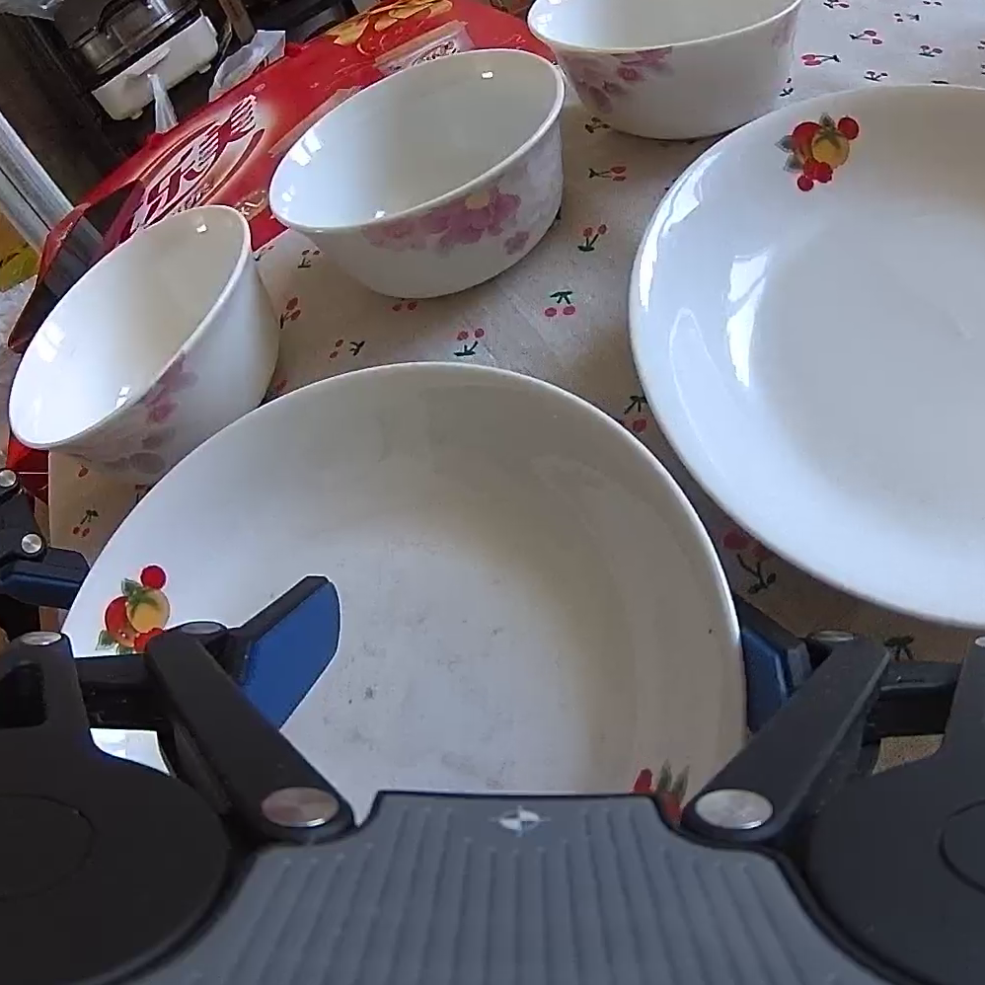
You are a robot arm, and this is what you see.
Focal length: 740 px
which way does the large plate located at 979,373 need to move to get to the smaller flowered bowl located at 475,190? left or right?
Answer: left
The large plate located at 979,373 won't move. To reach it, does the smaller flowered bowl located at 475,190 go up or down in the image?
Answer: down
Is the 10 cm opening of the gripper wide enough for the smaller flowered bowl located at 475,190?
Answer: yes
